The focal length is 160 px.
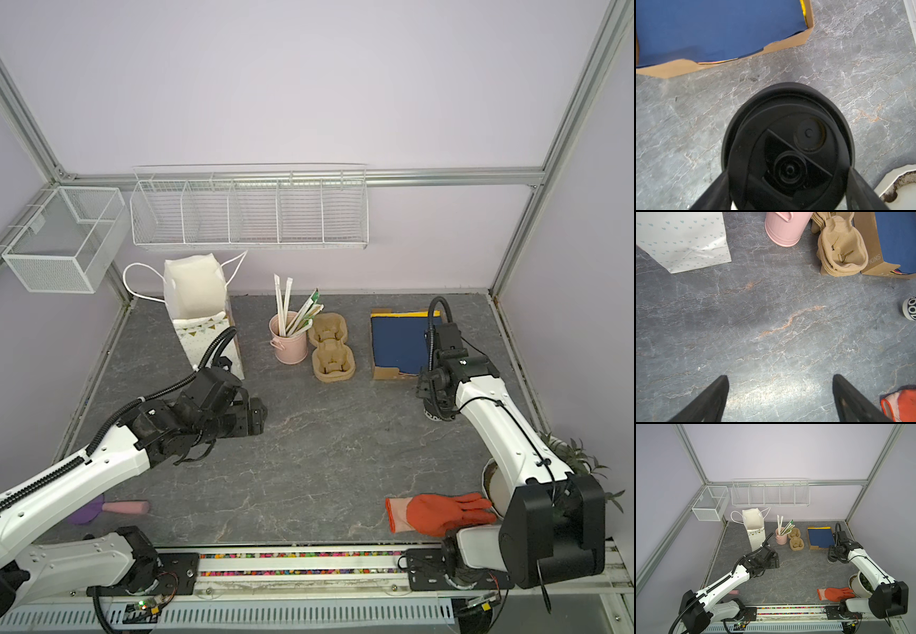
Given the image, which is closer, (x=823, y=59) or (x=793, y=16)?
(x=793, y=16)

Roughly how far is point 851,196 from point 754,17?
19.2 centimetres

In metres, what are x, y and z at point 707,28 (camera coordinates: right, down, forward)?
(-0.082, -0.088, 0.188)

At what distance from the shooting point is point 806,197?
0.094 metres

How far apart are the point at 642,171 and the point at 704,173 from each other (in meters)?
0.079

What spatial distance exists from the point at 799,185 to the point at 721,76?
180 mm

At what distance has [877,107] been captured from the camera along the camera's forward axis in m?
0.230

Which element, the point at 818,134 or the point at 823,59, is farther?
the point at 823,59

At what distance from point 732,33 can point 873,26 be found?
8.32 inches

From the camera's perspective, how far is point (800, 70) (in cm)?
22.6

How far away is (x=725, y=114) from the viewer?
229 millimetres

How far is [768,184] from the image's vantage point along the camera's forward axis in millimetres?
94

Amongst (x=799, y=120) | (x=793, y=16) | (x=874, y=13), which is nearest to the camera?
(x=799, y=120)

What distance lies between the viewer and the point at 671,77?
0.224 m

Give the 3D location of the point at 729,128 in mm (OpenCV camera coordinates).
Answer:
(-29, 13, 104)

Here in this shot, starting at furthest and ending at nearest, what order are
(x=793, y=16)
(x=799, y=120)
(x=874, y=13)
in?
(x=874, y=13), (x=793, y=16), (x=799, y=120)

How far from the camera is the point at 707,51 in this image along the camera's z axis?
189 mm

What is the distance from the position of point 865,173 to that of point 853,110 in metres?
0.090

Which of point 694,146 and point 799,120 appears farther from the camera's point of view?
point 694,146

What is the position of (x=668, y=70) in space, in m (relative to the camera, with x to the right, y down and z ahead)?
(-0.127, -0.039, 0.192)

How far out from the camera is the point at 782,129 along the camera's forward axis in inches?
3.55

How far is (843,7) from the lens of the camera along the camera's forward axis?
8.71 inches

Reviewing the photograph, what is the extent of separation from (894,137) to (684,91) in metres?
0.315
